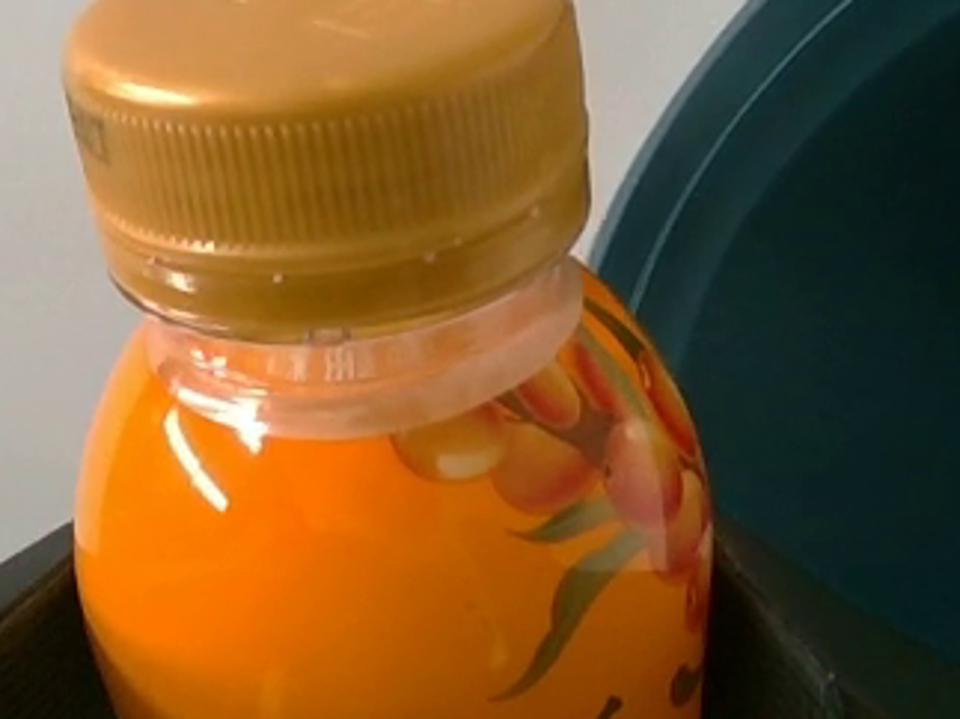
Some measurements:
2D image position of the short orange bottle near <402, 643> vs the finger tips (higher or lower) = lower
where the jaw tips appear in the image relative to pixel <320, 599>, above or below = above
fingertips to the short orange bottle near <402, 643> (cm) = 6
